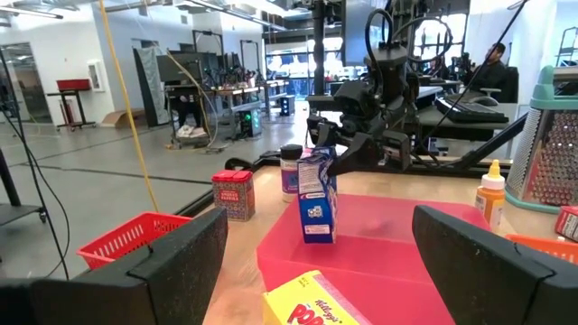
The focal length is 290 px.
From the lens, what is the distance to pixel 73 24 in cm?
522.3

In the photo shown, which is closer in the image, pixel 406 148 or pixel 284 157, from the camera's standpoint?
pixel 406 148

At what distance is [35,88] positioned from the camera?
5.401m

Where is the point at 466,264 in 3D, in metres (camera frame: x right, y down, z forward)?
(0.047, 0.027, 0.079)

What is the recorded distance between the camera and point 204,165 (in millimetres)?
3616

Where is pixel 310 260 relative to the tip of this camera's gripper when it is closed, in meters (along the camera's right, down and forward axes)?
(0.016, 0.113, 0.296)

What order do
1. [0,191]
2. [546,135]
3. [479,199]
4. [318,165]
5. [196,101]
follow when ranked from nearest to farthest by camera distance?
1. [318,165]
2. [479,199]
3. [546,135]
4. [0,191]
5. [196,101]

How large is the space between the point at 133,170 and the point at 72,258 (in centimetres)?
179.5

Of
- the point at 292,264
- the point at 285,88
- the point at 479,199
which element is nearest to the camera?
the point at 292,264

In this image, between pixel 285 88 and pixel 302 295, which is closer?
pixel 302 295

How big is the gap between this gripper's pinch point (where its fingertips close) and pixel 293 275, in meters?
0.213

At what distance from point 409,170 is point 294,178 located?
0.306m

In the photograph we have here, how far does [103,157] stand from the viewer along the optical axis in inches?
162.43

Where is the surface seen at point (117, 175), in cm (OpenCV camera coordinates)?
(-204.6, 12.0, 342.3)

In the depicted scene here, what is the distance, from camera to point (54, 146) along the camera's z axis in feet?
15.352

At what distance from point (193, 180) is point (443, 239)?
3262mm

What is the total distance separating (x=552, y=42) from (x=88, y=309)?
5.367 m

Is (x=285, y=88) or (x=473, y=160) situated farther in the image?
(x=285, y=88)

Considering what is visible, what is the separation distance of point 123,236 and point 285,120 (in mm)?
4915

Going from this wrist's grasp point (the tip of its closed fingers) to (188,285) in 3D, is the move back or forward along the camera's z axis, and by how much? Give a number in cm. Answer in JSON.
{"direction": "back", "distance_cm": 3.3}

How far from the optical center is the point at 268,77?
5141 millimetres

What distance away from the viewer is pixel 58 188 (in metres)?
3.074

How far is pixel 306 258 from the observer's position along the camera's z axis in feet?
1.344

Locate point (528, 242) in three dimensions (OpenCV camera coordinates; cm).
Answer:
(26.8, 8.7, 32.7)

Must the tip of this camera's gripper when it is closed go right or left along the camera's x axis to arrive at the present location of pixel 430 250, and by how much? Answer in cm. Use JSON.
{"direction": "right", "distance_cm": 3.5}

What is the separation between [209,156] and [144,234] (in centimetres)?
371.2

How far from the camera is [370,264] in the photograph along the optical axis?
15.41 inches
